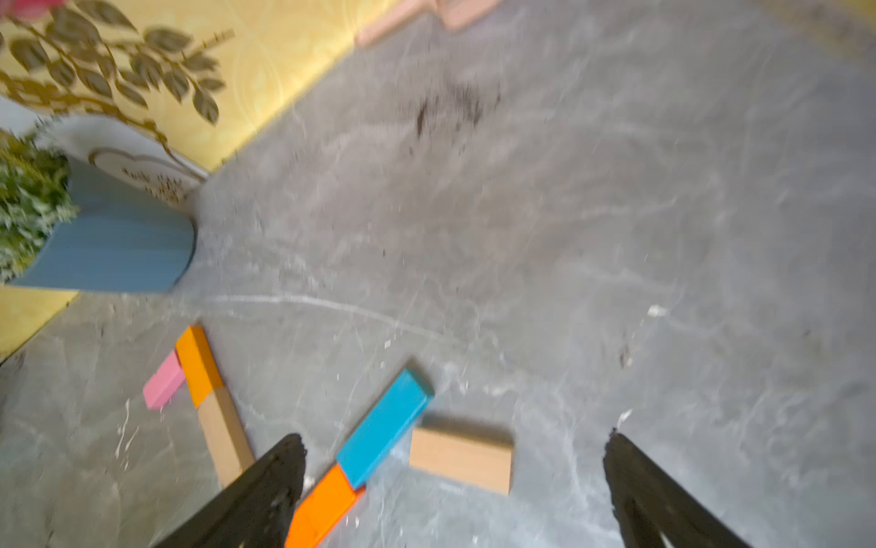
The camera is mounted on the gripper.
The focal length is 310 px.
The estimated width of the blue block at (409, 394) is 3.1cm.
At its longest, the blue block at (409, 394) measures roughly 9.4cm.
The orange block at (193, 349) and the pink block at (169, 377) are 4.6cm apart.
